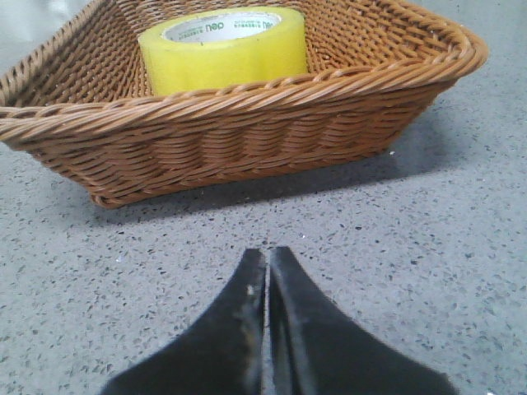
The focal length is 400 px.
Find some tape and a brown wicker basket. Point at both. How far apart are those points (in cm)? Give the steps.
Tape: at (218, 48), depth ≈ 23.3 cm
Brown wicker basket: at (79, 109), depth ≈ 16.8 cm
Difference across the image ≈ 6.8 cm
Depth difference = 23.3 - 16.8 = 6.5 cm
Straight-line distance = √(difference across the image² + depth difference²) = √(6.8² + 6.5²) = 9.4 cm
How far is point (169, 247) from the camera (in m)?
0.198
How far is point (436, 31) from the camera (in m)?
0.231
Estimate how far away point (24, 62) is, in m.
0.223
